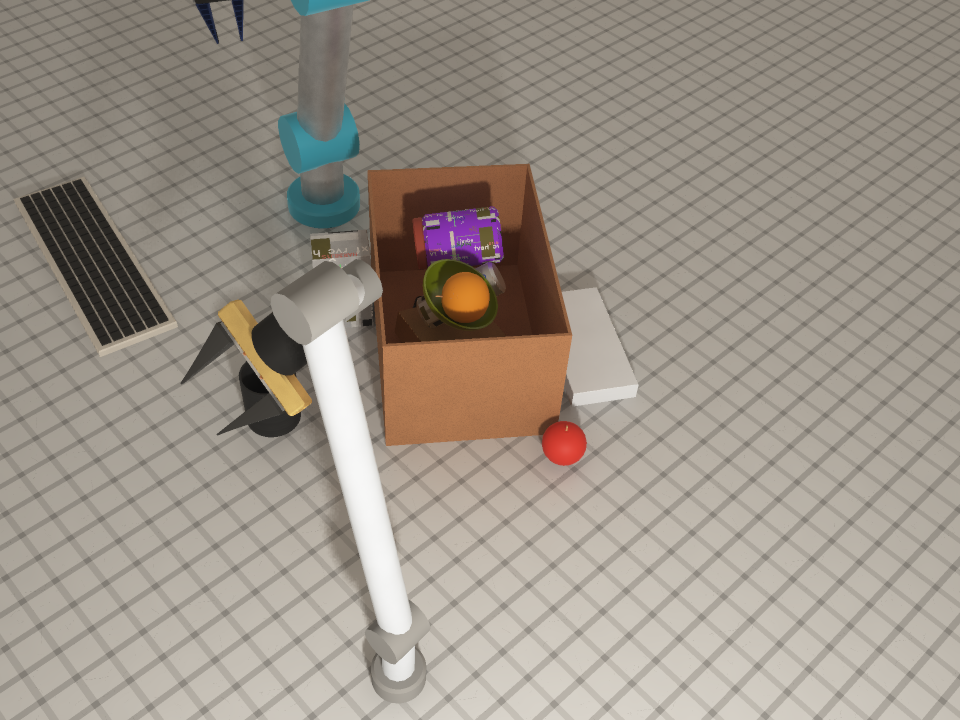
depth at pixel (x=146, y=290):
1.77 meters
distance camera to pixel (x=525, y=161):
2.07 meters
pixel (x=3, y=327) distance to camera:
1.72 meters
